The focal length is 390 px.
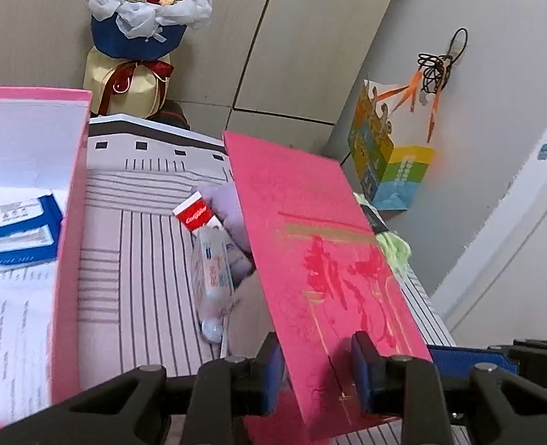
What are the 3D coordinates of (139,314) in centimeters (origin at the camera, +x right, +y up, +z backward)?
(-10.7, -7.0, -28.8)

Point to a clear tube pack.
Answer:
(214,274)

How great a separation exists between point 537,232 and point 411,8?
27.57 inches

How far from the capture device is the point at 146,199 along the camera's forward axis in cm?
40.1

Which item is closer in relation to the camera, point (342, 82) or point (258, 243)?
point (258, 243)

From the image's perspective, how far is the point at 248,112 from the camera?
109.3cm

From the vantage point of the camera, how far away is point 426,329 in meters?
0.38

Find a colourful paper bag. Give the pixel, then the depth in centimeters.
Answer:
(388, 160), 75.5 centimeters

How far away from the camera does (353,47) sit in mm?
1039

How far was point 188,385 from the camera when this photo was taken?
9.6 cm

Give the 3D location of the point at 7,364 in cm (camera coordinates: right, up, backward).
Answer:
(-18.6, -9.1, -20.6)

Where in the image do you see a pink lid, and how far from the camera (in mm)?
(310,243), 182 mm

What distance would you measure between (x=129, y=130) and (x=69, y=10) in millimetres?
547

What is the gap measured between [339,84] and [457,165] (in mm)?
520

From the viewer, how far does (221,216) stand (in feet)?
1.26

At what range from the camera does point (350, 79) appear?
1114 mm

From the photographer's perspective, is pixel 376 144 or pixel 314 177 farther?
pixel 376 144

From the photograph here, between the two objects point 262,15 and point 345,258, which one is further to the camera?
point 262,15

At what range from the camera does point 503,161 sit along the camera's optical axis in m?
0.62

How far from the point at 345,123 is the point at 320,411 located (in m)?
1.13

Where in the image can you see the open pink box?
(66, 243)
